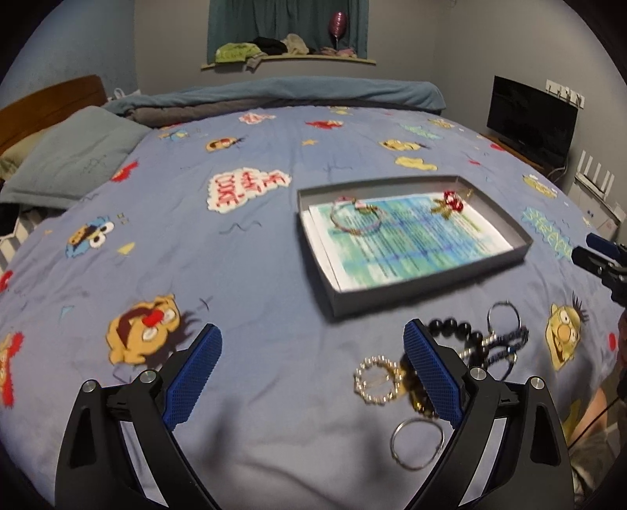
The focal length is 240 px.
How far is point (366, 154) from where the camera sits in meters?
0.50

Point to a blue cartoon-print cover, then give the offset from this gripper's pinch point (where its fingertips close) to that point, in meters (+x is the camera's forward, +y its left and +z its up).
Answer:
[274, 157], offset (0.363, 0.085, 0.258)

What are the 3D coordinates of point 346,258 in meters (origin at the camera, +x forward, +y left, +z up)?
(0.265, -0.036, 0.001)

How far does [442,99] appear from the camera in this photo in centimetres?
98.1

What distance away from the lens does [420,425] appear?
0.472 ft

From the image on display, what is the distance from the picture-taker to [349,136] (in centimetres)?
61.1

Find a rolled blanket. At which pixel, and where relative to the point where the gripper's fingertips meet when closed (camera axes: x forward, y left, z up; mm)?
(294, 92), offset (813, 90, 820)

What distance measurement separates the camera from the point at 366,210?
33.4cm

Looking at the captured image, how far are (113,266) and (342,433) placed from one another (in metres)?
0.34

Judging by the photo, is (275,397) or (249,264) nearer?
(275,397)

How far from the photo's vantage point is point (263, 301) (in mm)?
228

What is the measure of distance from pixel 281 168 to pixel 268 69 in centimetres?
194.9

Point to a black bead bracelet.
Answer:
(457, 328)

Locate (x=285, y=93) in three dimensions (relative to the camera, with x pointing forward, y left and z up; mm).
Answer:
(935, 133, 774)

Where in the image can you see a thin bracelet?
(355, 220)

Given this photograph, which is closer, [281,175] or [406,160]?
[281,175]

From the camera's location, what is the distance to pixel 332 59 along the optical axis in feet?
5.43

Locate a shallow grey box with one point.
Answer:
(418,284)

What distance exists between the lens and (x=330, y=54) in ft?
5.83

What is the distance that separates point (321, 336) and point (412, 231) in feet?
0.62

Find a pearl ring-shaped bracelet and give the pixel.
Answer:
(378, 381)

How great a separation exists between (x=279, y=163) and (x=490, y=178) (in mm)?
504

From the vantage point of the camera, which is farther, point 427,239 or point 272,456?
point 427,239
